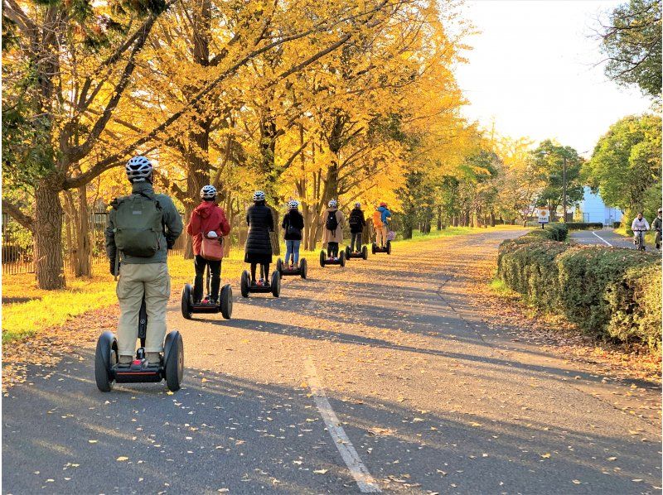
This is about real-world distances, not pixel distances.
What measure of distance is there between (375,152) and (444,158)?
21.7 ft

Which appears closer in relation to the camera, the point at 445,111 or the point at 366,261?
the point at 366,261

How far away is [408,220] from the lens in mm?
46125

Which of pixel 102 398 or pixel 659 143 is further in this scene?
pixel 659 143

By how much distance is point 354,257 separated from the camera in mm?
23984

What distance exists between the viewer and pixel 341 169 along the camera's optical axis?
33938 millimetres

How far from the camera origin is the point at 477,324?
429 inches

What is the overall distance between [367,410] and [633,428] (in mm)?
2270

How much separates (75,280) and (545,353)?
1611cm

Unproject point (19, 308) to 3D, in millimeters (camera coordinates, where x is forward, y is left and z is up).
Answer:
(13289, 6332, -1236)

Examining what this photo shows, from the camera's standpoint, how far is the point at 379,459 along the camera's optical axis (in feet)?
15.3

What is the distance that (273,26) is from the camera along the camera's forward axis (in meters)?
18.0

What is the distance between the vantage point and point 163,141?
17.0 m

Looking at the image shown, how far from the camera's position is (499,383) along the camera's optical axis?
6.96m

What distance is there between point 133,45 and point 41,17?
8.81ft

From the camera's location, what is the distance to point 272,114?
21234 mm

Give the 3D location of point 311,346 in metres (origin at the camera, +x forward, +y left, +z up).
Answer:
(8.79, 0.27, -1.33)

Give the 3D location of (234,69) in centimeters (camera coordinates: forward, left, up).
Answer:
(1641, 244, 445)

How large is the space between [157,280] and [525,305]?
8.95 m

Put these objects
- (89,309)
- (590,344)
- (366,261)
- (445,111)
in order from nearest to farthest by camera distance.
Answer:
(590,344)
(89,309)
(366,261)
(445,111)

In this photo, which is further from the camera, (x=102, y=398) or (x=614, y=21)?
(x=614, y=21)

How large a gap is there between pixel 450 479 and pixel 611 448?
1.54 m

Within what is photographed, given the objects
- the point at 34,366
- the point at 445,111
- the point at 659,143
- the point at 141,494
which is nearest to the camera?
the point at 141,494
